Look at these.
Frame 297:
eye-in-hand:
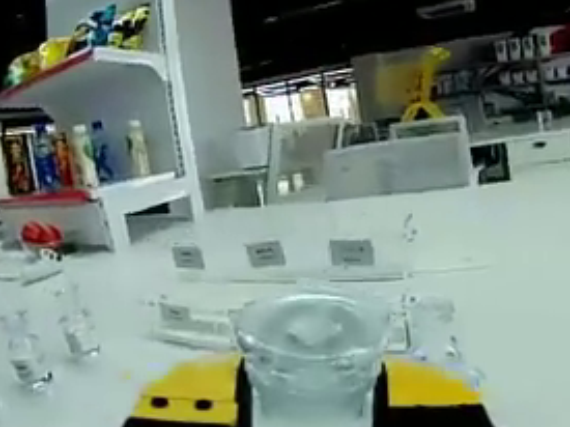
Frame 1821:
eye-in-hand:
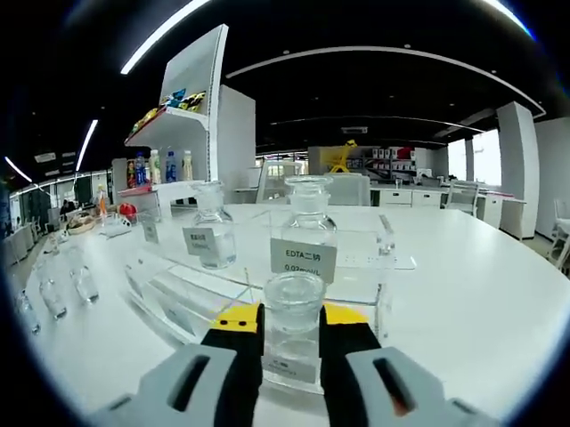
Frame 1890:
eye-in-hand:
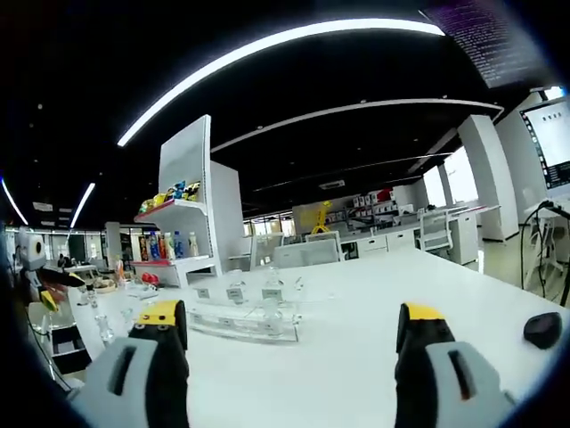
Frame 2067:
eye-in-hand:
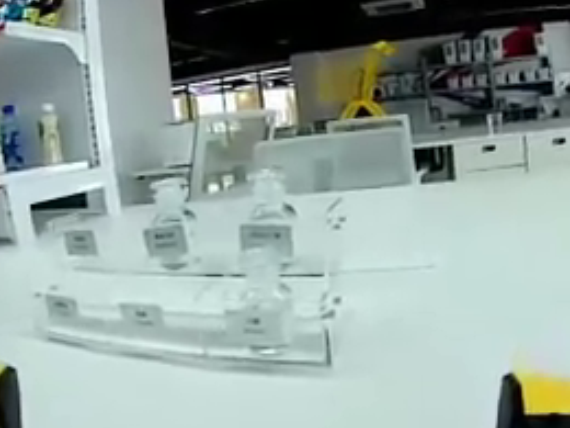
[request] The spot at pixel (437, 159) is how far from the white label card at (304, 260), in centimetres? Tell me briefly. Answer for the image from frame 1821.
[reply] Roughly 737.7cm.
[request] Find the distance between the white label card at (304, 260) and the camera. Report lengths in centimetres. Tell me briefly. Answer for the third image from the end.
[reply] Around 13.4cm.
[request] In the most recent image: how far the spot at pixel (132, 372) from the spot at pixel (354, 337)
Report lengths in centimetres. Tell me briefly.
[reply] Around 20.4cm, point to point.
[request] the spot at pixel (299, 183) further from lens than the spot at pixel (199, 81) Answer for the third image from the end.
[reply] no
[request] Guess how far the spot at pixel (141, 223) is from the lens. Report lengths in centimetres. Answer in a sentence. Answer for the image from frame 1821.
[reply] It's 22.2cm away.
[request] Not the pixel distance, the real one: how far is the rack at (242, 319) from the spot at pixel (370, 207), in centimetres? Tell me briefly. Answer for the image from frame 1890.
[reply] Around 599.2cm, point to point.
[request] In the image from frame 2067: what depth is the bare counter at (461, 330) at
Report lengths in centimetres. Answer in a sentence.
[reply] The bare counter at (461, 330) sits about 39.2cm away.
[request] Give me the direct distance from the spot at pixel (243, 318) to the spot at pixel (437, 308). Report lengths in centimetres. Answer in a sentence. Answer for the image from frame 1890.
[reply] I'd say 45.6cm.
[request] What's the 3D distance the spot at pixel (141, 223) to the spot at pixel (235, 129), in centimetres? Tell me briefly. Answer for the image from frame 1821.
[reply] About 318.6cm, straight-line.
